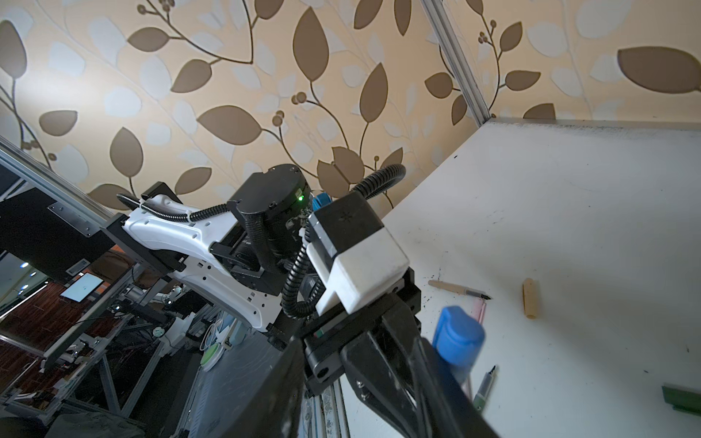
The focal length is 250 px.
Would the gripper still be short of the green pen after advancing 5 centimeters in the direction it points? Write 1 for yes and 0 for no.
1
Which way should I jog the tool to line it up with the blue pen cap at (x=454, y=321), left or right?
Right, judging by the image.
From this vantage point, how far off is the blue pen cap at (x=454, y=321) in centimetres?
Maybe 7.1 centimeters.
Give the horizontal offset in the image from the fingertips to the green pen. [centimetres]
Should be 16.2 centimeters to the right.
